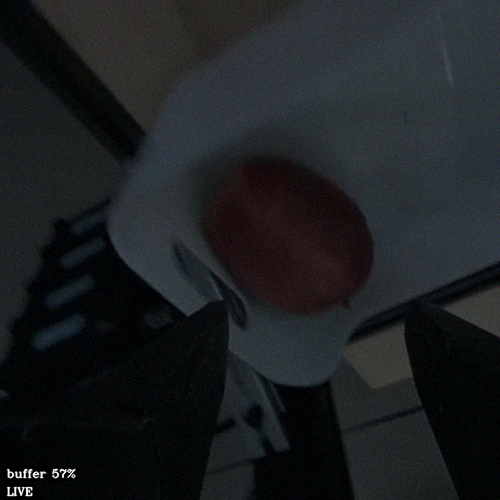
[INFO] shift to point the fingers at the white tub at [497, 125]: 0.091 meters to the right, 0.034 meters up
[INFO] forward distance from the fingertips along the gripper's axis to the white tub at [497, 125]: 0.141 meters
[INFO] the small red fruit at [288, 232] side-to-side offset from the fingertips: 0.015 meters to the left
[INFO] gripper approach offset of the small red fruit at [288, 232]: 0.101 meters
